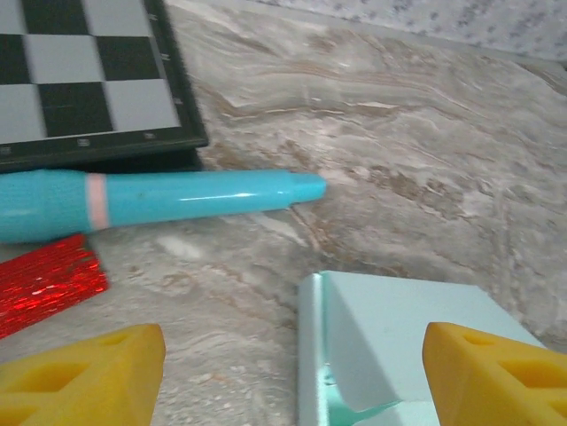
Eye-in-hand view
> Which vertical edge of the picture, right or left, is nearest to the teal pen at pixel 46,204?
left
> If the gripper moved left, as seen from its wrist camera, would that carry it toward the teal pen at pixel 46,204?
yes
